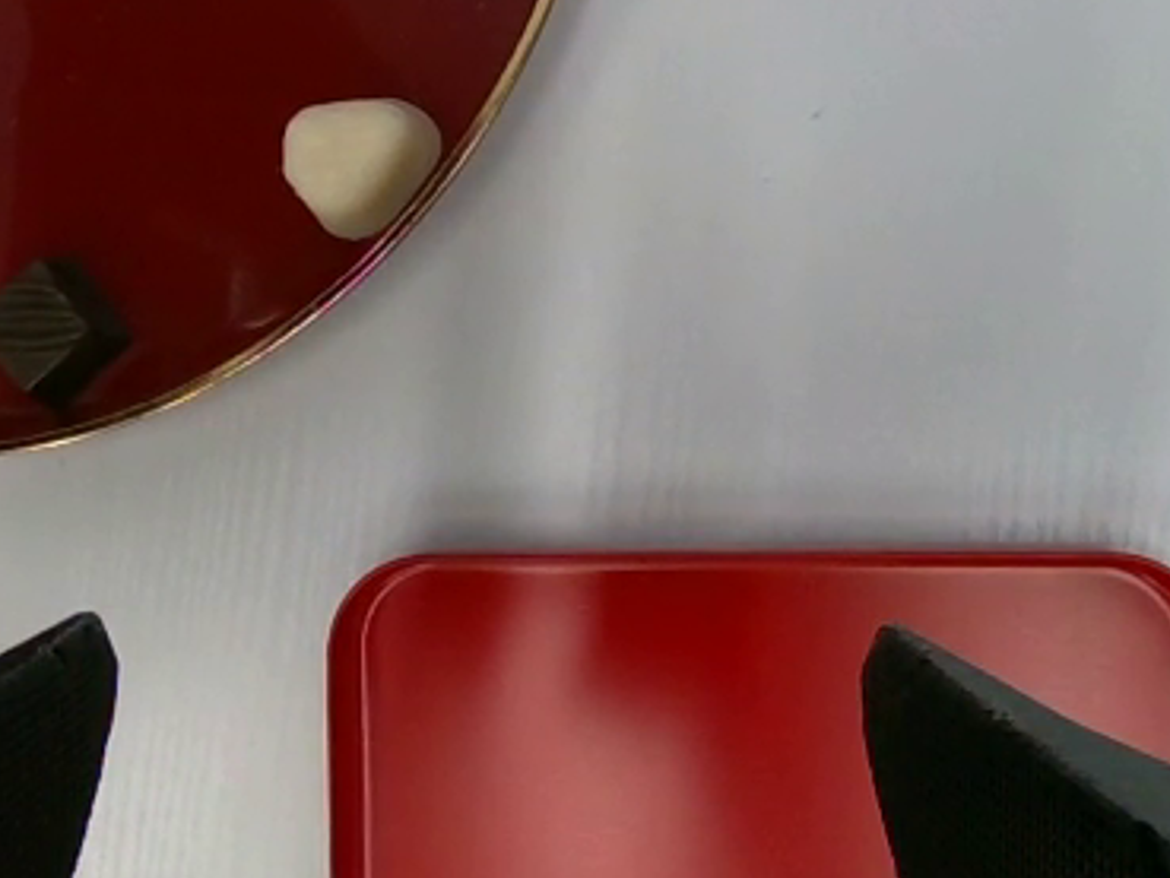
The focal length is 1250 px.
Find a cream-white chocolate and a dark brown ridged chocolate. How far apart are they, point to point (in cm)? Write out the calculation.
Cream-white chocolate: at (359, 160), depth ≈ 26.3 cm
Dark brown ridged chocolate: at (49, 328), depth ≈ 27.7 cm
Offset in the image plane ≈ 7.9 cm
Depth offset = 27.7 - 26.3 = 1.4 cm
Distance = sqrt(offset in the image plane^2 + depth offset^2) = sqrt(7.9^2 + 1.4^2) = 8.0 cm
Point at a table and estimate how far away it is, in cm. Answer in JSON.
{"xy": [1009, 160], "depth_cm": 25.7}
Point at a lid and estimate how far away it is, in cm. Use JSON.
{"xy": [756, 825], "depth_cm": 26.7}
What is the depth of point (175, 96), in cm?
28.6
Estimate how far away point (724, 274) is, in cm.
26.8
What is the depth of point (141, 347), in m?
0.29
